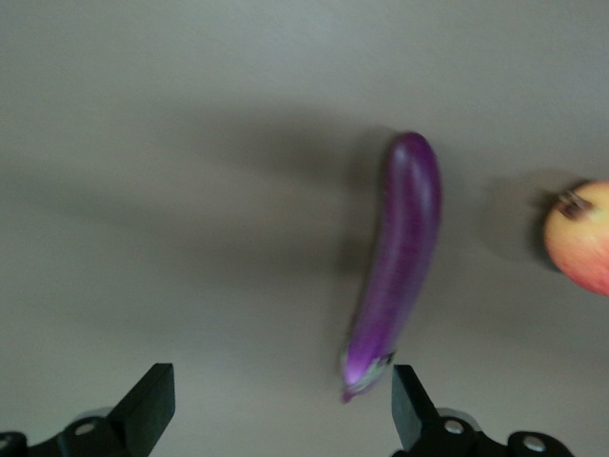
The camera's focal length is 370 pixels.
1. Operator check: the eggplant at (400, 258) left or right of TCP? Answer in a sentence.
To grasp the eggplant at (400, 258), the jaws have to slide right.
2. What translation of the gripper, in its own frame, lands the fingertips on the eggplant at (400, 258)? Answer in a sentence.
Move the gripper 7.7 cm right, 3.4 cm up and 10.7 cm forward.
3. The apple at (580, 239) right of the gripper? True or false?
True.
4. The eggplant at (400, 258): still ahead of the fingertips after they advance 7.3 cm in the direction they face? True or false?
True.
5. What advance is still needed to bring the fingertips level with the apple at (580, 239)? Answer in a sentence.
Looking down the gripper's axis, the fingertips are behind the apple at (580, 239) by 9.2 cm.
